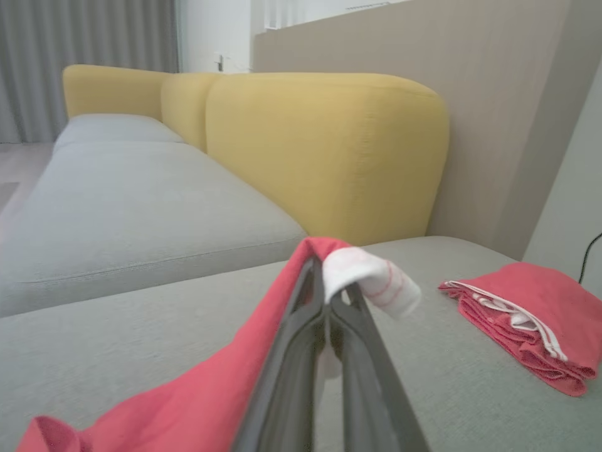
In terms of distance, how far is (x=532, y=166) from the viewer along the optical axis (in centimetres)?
65.6

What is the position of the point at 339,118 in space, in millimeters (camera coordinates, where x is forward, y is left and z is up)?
(654, -82, 228)

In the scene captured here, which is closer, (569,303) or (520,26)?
(569,303)

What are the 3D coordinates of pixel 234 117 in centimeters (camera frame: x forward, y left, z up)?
(115.3, 23.9, 39.7)

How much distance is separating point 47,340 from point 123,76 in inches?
102.92

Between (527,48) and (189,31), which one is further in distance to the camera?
(189,31)

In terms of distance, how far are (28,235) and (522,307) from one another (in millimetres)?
770

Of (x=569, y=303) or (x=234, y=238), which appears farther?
(x=234, y=238)

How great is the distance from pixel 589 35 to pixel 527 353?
0.693m

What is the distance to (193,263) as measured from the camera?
0.556m

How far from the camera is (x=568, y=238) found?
28.35 inches

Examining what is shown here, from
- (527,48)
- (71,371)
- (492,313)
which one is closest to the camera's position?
(71,371)

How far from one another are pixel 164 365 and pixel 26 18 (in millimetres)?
3701

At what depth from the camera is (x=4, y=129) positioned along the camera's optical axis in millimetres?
2791

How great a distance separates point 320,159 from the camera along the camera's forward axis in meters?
0.709

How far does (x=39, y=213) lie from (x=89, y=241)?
0.658 ft

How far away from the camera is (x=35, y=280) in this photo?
1.505ft

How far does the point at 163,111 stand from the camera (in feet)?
7.870

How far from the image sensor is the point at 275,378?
6.0cm

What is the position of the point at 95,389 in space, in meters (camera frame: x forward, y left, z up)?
(0.246, 0.166, -0.132)

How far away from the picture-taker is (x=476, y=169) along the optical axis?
2.325ft

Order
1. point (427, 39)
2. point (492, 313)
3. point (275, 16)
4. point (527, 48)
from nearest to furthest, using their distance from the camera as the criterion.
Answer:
point (492, 313)
point (527, 48)
point (427, 39)
point (275, 16)

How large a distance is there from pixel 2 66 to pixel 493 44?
3692mm
